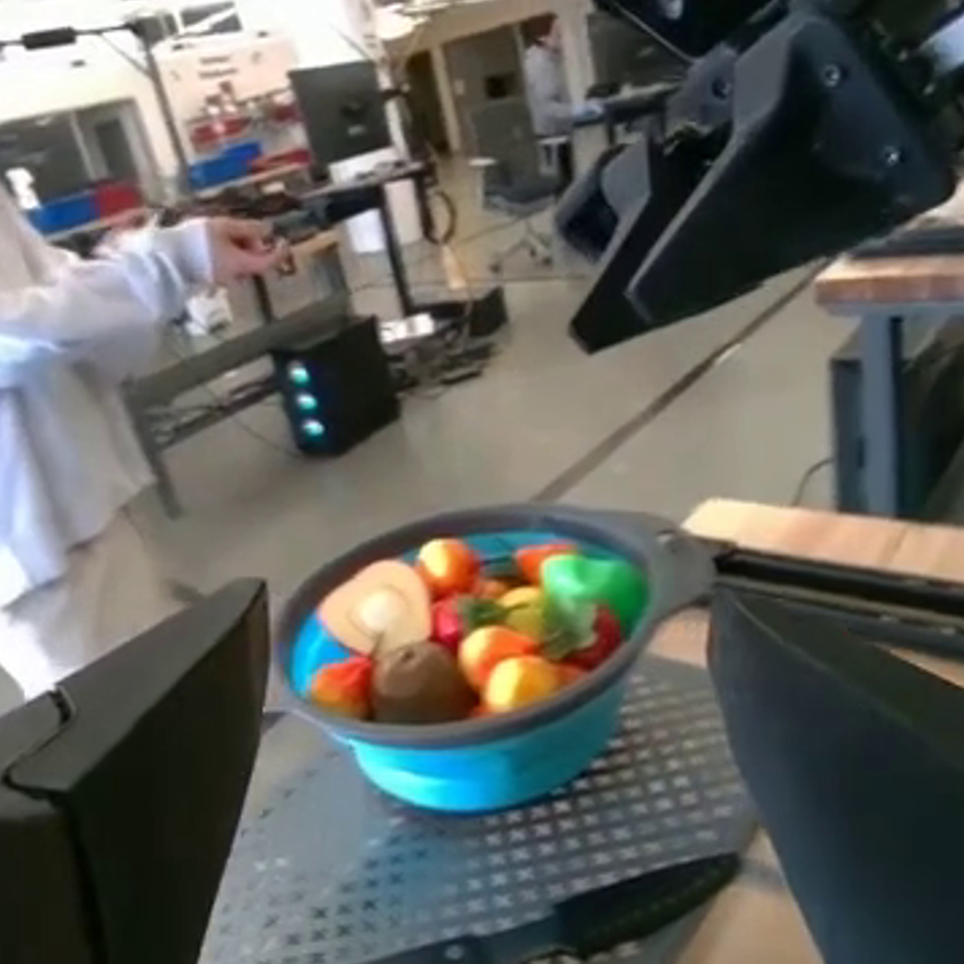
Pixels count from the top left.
Compute the up-down displacement of the blue bowl located at 480,756 from the gripper's pointing axis in the tool frame. Answer: 178 millimetres down
fingertips to the blue bowl located at 480,756, forward component along the gripper's axis only? Answer: 213 millimetres
